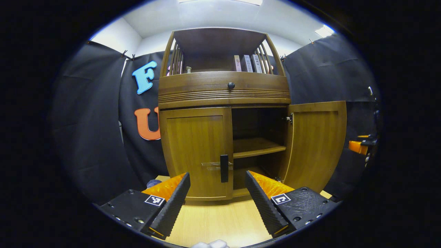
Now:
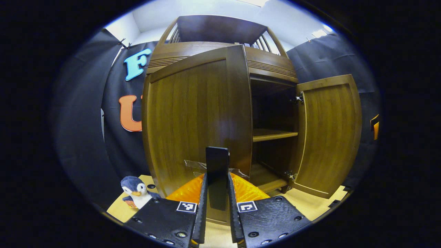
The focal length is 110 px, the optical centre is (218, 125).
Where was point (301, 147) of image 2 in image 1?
[287, 160]
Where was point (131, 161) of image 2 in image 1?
[149, 164]
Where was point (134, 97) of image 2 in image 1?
[148, 110]
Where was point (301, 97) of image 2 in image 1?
[291, 118]
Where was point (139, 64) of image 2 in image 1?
[147, 78]
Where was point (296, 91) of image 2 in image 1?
[288, 111]
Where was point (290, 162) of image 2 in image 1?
[280, 169]
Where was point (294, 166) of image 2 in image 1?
[282, 173]
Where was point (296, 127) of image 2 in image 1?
[285, 143]
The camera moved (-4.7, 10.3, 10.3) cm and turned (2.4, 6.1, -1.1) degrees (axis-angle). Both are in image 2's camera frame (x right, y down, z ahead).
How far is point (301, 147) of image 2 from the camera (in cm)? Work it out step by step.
Match in image 1: (287, 160)
Lens distortion: too large to triangulate
Estimated depth ≈ 31.5 cm
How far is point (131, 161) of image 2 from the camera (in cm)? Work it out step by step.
Match in image 1: (149, 164)
Lens distortion: too large to triangulate
Estimated depth ≈ 57.4 cm
